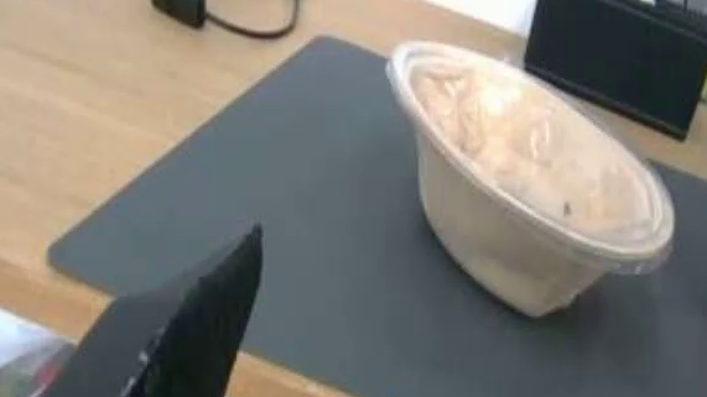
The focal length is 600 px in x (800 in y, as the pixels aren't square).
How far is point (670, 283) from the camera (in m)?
0.418
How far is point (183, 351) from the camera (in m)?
0.095
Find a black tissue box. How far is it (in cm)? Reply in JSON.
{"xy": [632, 55], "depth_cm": 66.3}
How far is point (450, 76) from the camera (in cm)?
42.3
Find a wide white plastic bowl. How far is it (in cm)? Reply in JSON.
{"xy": [529, 259], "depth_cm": 31.1}
